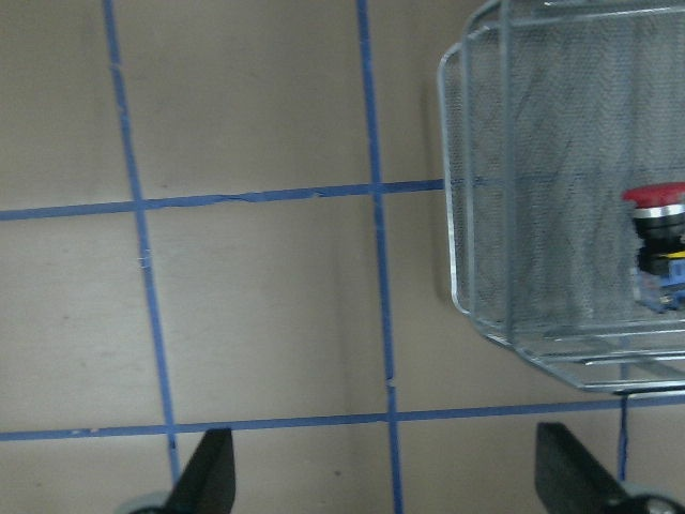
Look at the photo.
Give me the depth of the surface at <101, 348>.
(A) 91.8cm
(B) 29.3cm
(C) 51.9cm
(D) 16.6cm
C

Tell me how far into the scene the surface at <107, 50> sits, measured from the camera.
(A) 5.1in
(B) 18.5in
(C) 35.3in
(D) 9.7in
B

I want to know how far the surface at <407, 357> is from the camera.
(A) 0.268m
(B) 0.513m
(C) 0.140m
B

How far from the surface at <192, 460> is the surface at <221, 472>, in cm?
1.0cm

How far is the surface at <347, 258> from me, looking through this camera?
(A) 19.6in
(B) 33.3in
A

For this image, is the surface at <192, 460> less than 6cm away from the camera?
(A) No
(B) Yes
A

